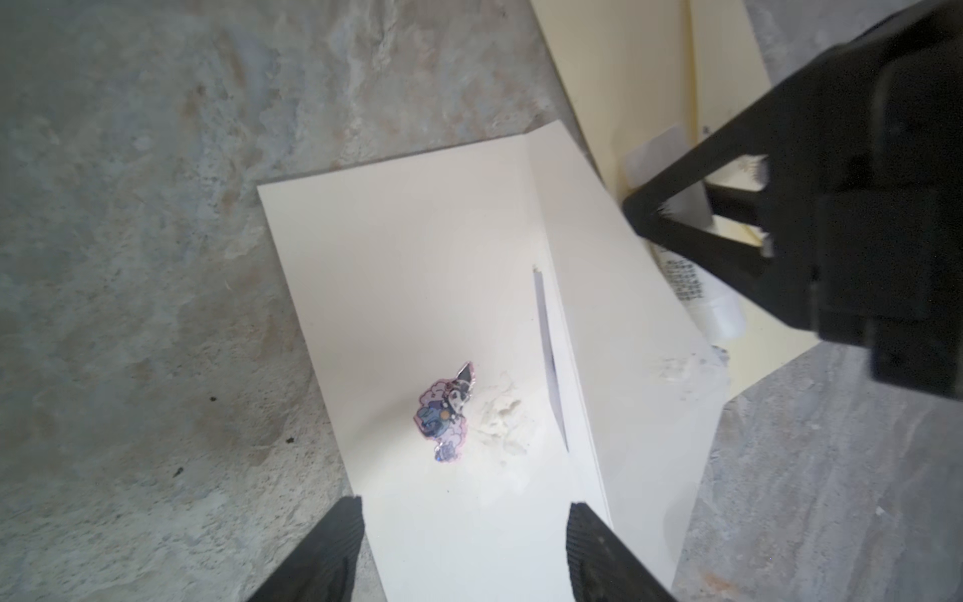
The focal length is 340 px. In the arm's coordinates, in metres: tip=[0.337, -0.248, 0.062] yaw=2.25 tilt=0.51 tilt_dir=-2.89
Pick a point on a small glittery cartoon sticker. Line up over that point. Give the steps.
Small glittery cartoon sticker: pixel (439, 419)
Where the gripper would land: (434, 444)
Error right in the picture ≈ 0.003 m
Error up in the picture ≈ 0.010 m
Picture right, in the arm's axes = (cos(yaw), sin(yaw)) = (cos(2.25), sin(2.25)) = (-0.628, 0.778)
Picture up, in the arm's axes = (-sin(yaw), cos(yaw)) = (-0.778, -0.628)
Move = error right × picture right + error up × picture up = 0.003 × (-0.628, 0.778) + 0.010 × (-0.778, -0.628) = (-0.010, -0.004) m
Target = tip + move = (0.337, -0.248) + (-0.010, -0.004) = (0.327, -0.252) m
Length of the move = √((-0.010)² + (-0.004)²) = 0.011 m
Already lined up (within 0.02 m)? 0.011 < 0.02, so yes
